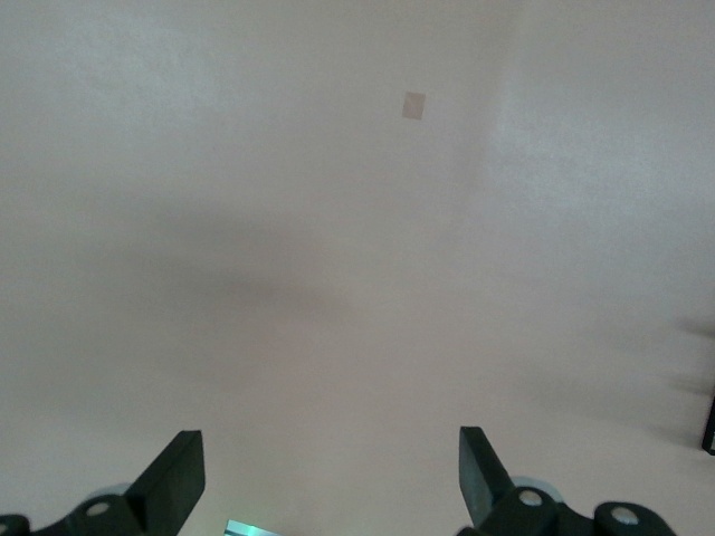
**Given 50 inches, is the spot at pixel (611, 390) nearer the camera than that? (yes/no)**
yes

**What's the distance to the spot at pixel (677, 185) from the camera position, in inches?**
Looking through the camera, the spot at pixel (677, 185) is about 19.9 inches away.

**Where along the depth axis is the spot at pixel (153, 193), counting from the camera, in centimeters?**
In this image, the depth of the spot at pixel (153, 193) is roughly 55.8 centimeters.

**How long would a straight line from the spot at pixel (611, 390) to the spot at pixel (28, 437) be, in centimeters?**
The segment joining the spot at pixel (611, 390) and the spot at pixel (28, 437) has a length of 84.3 centimeters.

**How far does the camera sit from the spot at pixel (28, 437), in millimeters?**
The distance from the camera to the spot at pixel (28, 437) is 651 millimeters.

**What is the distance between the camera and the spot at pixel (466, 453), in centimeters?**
The distance from the camera to the spot at pixel (466, 453) is 13.9 centimeters.

